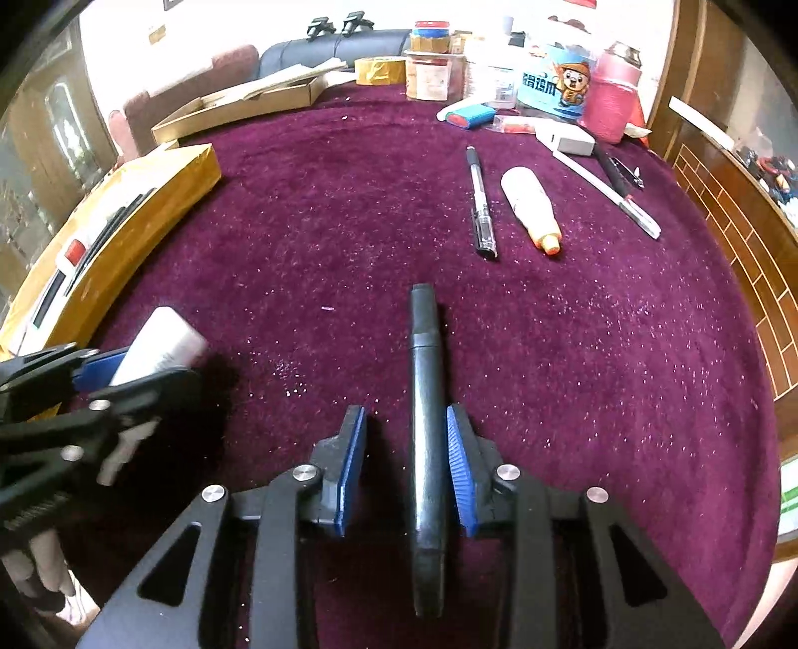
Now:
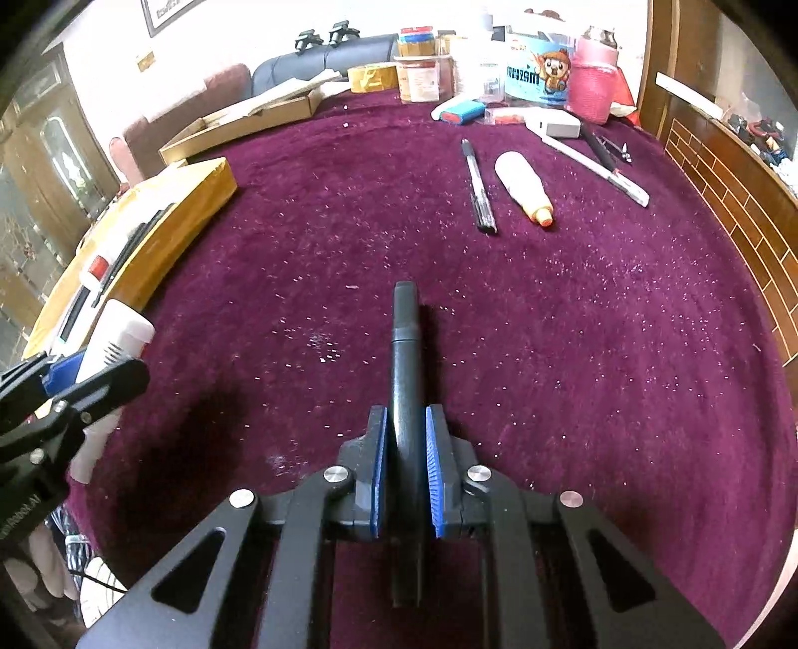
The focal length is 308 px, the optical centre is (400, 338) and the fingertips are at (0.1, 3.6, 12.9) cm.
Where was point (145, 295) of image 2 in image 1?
[115, 290]
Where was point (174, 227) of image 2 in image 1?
[152, 215]
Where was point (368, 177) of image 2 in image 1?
[361, 179]
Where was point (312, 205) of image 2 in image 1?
[296, 206]
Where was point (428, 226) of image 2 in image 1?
[421, 243]
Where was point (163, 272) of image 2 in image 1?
[135, 265]
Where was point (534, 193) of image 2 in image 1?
[542, 217]
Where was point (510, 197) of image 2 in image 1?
[515, 217]
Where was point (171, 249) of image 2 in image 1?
[146, 240]
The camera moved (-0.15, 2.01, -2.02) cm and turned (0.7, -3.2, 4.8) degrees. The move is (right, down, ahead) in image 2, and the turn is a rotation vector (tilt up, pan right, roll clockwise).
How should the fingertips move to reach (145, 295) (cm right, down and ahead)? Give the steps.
Match in image 1: (115, 290)
Lens distortion: too large to triangulate
Depth by eye ≈ 19.9 cm
Right of the camera ≈ -22.4 cm
Down from the camera ≈ -3.8 cm
From the fingertips = (right, down, depth) − fingertips = (-22.4, -3.8, 19.9) − (0.1, 3.6, 12.9) = (-22.5, -7.4, 7.0) cm
Would the fingertips close on that exact spot? no
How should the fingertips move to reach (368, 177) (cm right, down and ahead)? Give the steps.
Match in image 1: (361, 179)
Lens distortion: too large to triangulate
Depth by eye ≈ 25.5 cm
Right of the camera ≈ -3.0 cm
Down from the camera ≈ -14.8 cm
From the fingertips = (right, down, depth) − fingertips = (-3.0, -14.8, 25.5) − (0.1, 3.6, 12.9) = (-3.1, -18.4, 12.6) cm
Would the fingertips close on that exact spot? no
